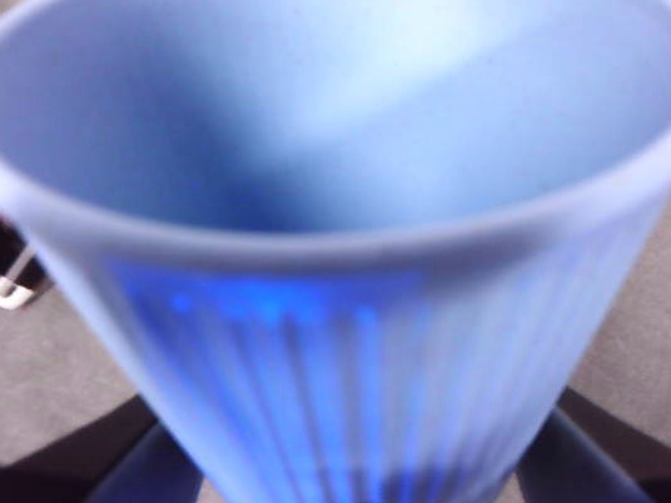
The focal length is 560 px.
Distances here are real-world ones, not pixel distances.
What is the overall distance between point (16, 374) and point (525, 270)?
32.2 centimetres

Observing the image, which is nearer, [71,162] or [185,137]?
[71,162]

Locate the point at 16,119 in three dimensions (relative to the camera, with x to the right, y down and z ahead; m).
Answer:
(-0.038, -0.016, 0.070)

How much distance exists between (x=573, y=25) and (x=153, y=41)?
2.54 inches

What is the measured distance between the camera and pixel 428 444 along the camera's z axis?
0.221 ft

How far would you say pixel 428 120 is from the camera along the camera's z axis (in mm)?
108

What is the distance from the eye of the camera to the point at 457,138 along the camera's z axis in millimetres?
106

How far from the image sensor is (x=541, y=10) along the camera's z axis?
8.6 centimetres

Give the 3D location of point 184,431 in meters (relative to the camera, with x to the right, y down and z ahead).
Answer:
(-0.020, 0.023, 0.075)

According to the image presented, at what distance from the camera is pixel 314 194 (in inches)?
4.71

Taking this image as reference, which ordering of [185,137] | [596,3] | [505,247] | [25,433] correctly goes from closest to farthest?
[505,247], [596,3], [185,137], [25,433]

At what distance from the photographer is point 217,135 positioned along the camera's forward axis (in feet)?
0.346

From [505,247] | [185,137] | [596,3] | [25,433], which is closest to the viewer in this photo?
[505,247]

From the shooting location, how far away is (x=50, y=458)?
0.273 feet

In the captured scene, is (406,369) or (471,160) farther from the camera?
(471,160)

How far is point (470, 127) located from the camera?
10.3 cm

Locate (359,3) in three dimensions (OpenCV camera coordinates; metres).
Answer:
(0.004, -0.044, 0.101)

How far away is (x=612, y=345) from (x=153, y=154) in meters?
0.290

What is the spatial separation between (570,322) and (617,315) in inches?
11.54

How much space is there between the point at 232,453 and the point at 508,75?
0.238 ft

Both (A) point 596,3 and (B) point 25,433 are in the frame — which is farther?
(B) point 25,433

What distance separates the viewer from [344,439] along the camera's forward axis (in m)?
0.064

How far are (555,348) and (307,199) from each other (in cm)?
6.9
